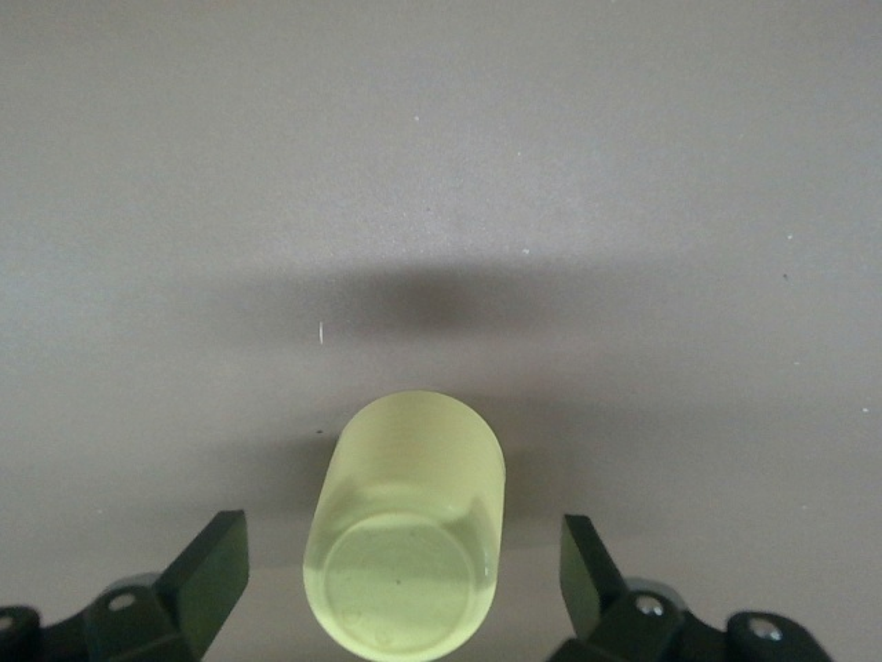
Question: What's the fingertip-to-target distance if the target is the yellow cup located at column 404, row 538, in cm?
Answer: 1.7 cm

